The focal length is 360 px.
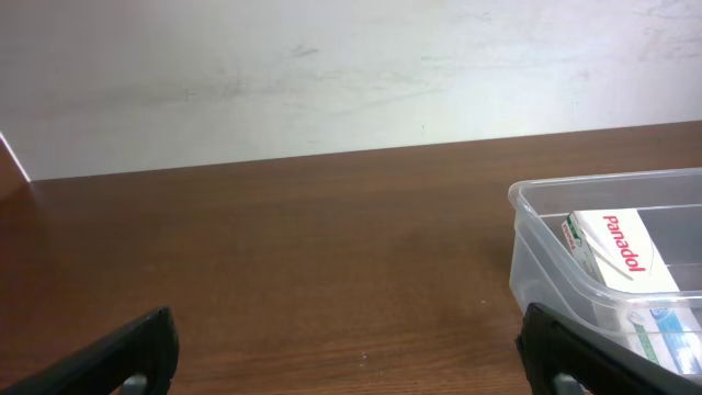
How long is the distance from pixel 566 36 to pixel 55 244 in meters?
0.785

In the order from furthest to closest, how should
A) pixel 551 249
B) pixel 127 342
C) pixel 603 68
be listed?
1. pixel 603 68
2. pixel 551 249
3. pixel 127 342

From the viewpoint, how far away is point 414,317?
305 mm

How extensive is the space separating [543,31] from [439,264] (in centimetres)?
43.0

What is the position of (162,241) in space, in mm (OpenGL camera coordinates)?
(-231, -53, -433)

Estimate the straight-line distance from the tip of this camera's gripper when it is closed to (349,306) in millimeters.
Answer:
234

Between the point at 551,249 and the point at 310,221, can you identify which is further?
the point at 310,221

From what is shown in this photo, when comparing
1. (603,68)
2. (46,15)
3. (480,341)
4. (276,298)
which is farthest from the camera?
(603,68)

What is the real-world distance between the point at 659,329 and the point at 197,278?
1.266 feet

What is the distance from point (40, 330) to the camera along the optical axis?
0.324 meters

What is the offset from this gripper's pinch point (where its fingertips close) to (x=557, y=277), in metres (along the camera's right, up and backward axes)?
(0.130, -0.016, -0.126)

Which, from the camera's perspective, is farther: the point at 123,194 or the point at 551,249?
the point at 123,194

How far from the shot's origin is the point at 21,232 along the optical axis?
1.580 ft

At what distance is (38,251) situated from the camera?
436mm

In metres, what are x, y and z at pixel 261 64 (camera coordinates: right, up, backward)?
(-0.141, 0.209, -0.554)

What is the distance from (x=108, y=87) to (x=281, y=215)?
36.9 cm

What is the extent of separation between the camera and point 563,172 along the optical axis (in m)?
0.503

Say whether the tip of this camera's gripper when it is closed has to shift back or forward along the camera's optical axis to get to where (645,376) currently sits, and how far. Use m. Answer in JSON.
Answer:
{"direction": "back", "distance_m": 0.037}

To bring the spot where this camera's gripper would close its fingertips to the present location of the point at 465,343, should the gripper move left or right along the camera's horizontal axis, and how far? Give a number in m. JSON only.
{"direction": "right", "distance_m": 0.090}

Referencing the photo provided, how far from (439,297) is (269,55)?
17.18 inches

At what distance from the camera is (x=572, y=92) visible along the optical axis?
1.955 feet

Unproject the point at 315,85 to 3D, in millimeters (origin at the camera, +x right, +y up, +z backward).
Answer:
(-59, 182, -572)

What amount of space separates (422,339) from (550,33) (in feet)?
1.701

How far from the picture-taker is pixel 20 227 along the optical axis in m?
0.491

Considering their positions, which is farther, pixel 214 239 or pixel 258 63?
pixel 258 63

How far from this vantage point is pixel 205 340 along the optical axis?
300 millimetres

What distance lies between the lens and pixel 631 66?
0.577 meters
